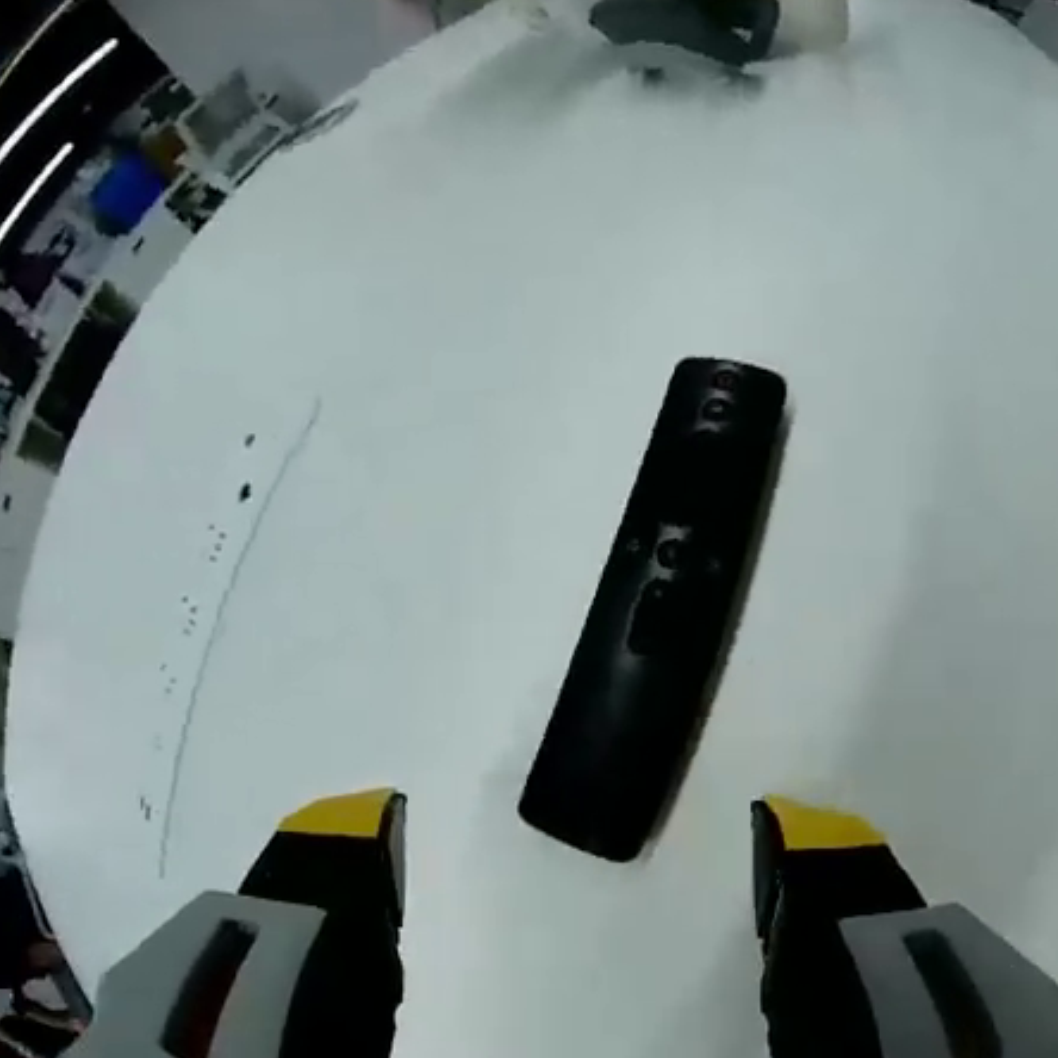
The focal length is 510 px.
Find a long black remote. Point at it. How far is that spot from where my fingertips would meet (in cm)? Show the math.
Where the fingertips would meet: at (575, 740), depth ≈ 12.4 cm
Long black remote: at (625, 716), depth ≈ 13.3 cm
Forward = object depth - fingertip depth = 13.3 - 12.4 = 0.9 cm
Right of the fingertips ≈ 1.4 cm
Down from the fingertips ≈ -0.4 cm
Total distance = sqrt(forward^2 + right^2 + down^2) = sqrt(0.9^2 + 1.4^2 + (-0.4)^2) = 1.7 cm
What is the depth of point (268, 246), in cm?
31.2
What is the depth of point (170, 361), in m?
0.31
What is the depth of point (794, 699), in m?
0.13
